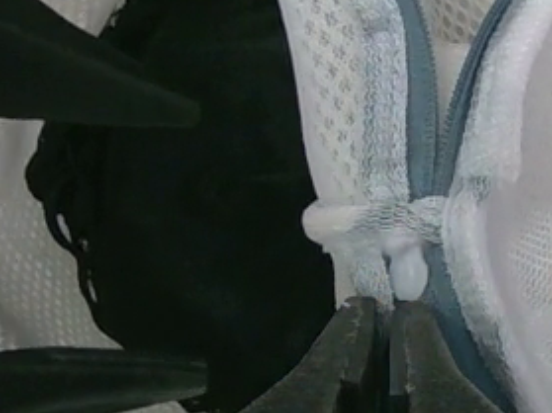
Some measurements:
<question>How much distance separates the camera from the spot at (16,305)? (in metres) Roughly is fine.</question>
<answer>about 0.25 m</answer>
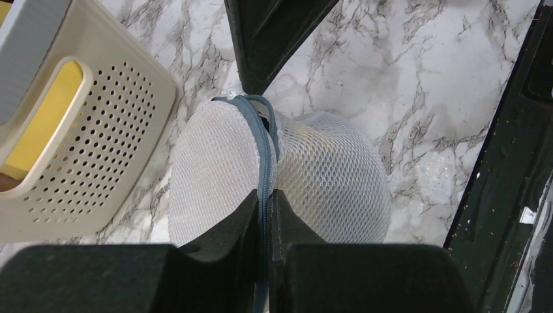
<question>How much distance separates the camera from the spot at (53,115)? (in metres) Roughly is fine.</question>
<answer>about 0.23 m</answer>
